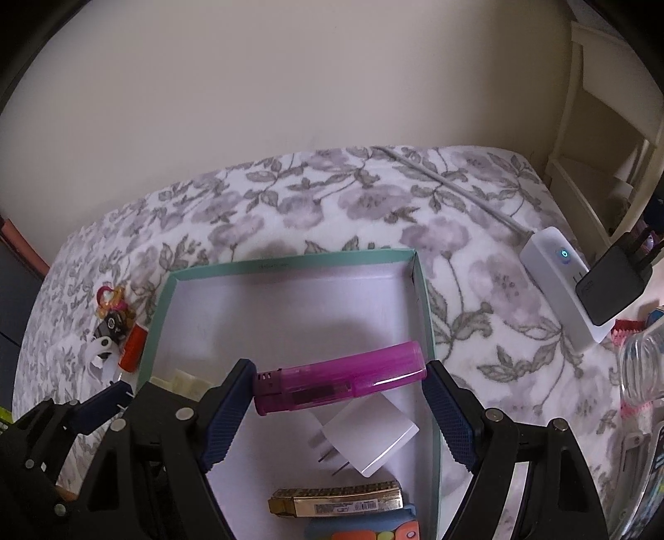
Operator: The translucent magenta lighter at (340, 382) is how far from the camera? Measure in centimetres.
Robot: That's 10.8 cm.
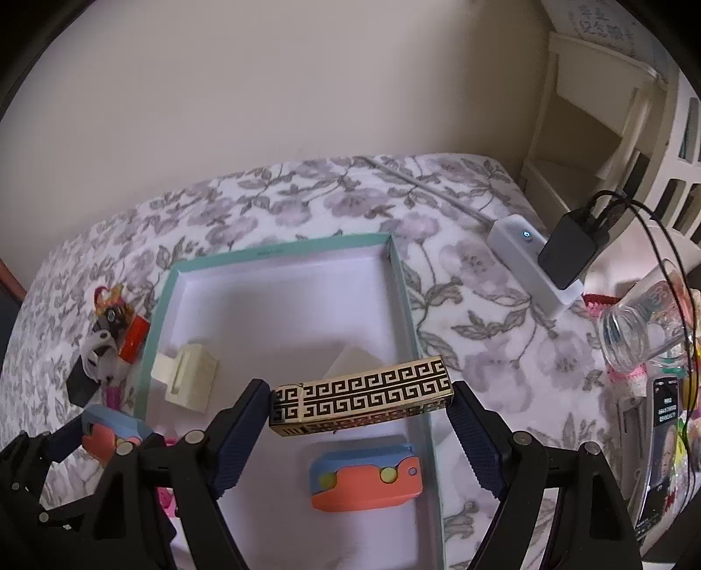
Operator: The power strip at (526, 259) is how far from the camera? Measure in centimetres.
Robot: That's 22.2 cm.
